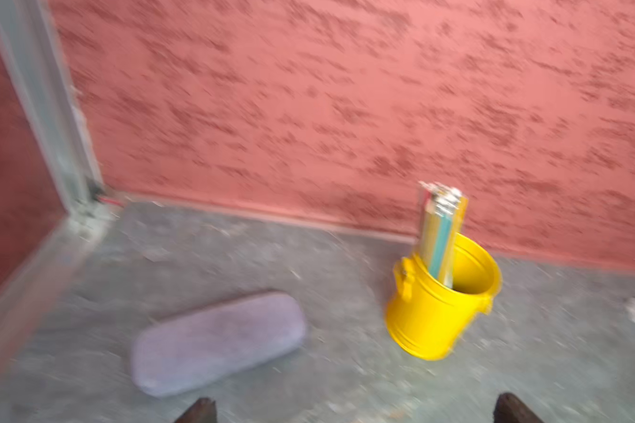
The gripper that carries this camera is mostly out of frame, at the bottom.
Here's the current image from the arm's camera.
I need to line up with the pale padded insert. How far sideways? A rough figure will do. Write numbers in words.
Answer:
Left fourteen centimetres
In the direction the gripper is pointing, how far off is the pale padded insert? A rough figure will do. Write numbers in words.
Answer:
Sixteen centimetres
